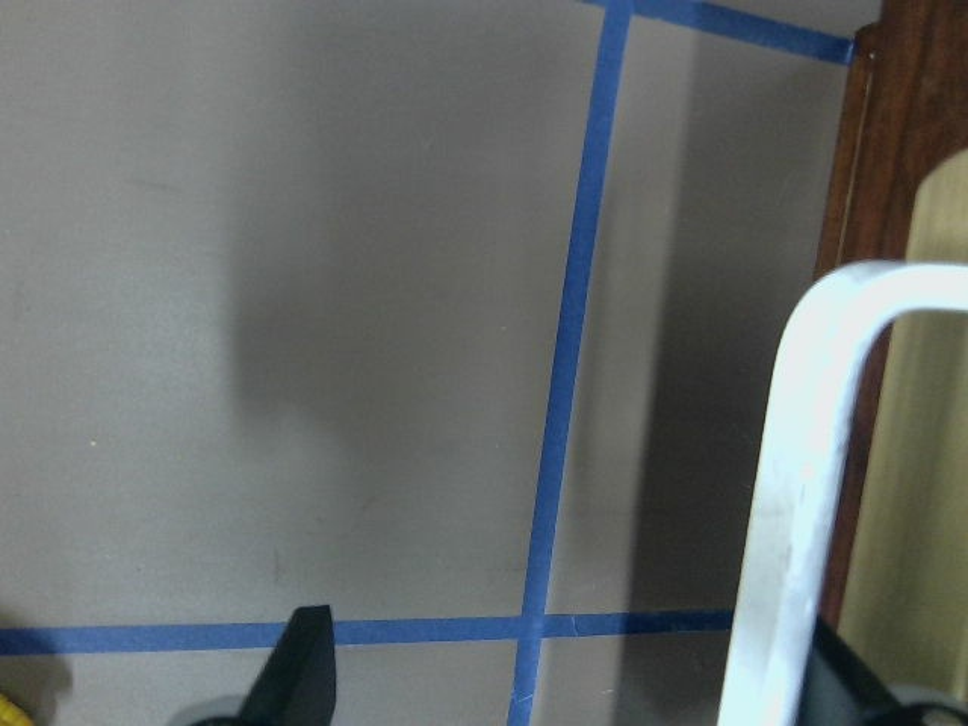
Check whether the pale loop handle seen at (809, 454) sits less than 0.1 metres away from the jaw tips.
yep
